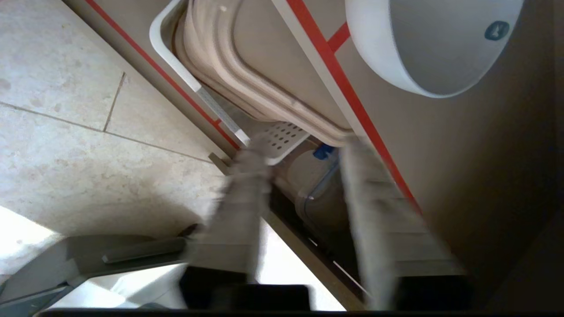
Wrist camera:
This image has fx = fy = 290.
Input: Compared to the dish @ (x=435, y=44), how much farther from the lens is pixel (x=126, y=239)?
Output: 416 mm
Input: Say how much deeper pixel (x=3, y=138) sits than pixel (x=295, y=86).
Output: 199 mm
Input: What distance is pixel (x=462, y=31) from the camera at?
Output: 186 mm
Input: I'm wondering how far pixel (x=3, y=138) is from the dish @ (x=435, y=44).
Output: 654 mm
Input: please estimate depth for pixel (x=66, y=210)
Output: 566 mm
Input: Now find how far pixel (x=66, y=210) is from pixel (x=297, y=179).
Output: 465 mm
